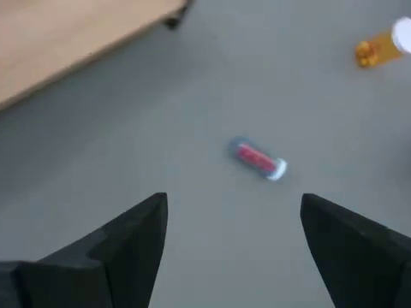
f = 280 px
Moving straight along its axis, the tool tip reaches the level of the red bottle at <259, 160> after 19.6 cm.
To land the fingertips on the orange bottle at <387, 44>, translate the gripper 21.7 cm to the right, 7.0 cm up and 28.6 cm forward.
To grasp the red bottle at <259, 160>, the jaws have to slide right.
